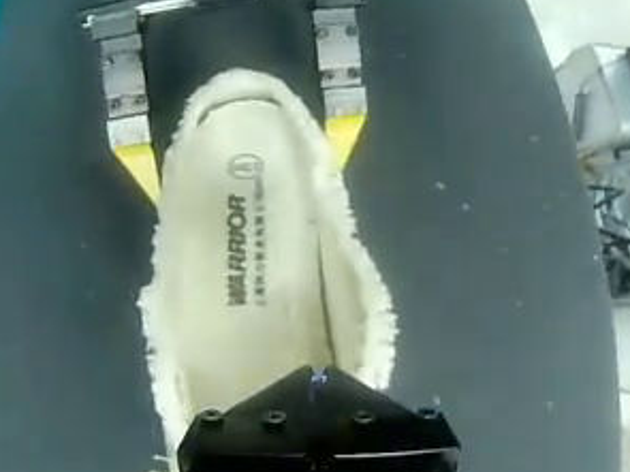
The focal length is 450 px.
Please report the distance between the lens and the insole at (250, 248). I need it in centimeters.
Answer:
20.8 cm
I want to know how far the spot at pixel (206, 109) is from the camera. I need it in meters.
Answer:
0.201 m
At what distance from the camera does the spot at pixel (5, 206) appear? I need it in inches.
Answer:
8.7 in
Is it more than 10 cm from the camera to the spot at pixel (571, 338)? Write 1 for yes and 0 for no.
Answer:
1
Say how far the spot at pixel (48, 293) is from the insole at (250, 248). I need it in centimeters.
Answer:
12.2 cm
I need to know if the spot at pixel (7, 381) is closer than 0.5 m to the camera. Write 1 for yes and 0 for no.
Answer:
1
